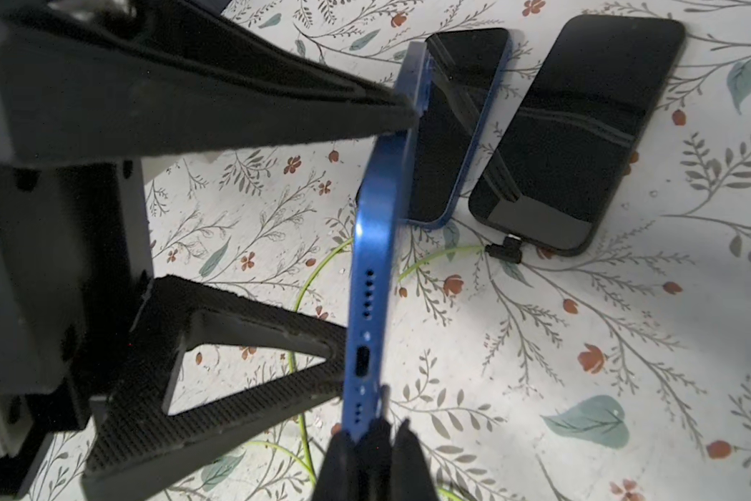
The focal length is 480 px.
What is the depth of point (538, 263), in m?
0.251
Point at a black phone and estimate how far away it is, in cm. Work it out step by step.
Location: (542, 193)
Endpoints: (519, 238), (633, 18)
Span in the image = sqrt((633 - 519)^2 + (238 - 18)^2) = 248 px
Real span: about 14.8 cm
Distance = focal length * real span / span in the image = 480 * 14.8 / 248 = 28.6 cm
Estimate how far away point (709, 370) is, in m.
0.195
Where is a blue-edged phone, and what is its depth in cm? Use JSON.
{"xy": [385, 190], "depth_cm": 8.9}
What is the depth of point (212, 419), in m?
0.123
